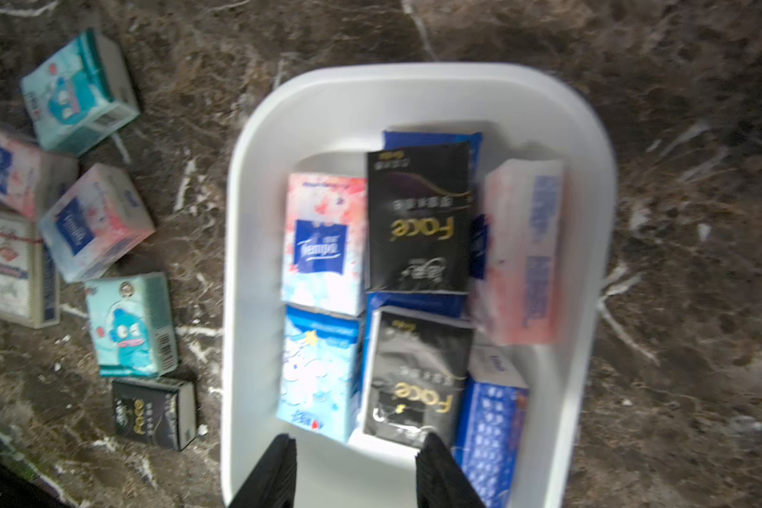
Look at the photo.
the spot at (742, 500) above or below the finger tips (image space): below
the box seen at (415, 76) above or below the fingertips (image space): above
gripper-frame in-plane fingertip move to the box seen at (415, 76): 2.4 centimetres to the right, 10.0 centimetres up
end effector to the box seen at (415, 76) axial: 7.9 centimetres
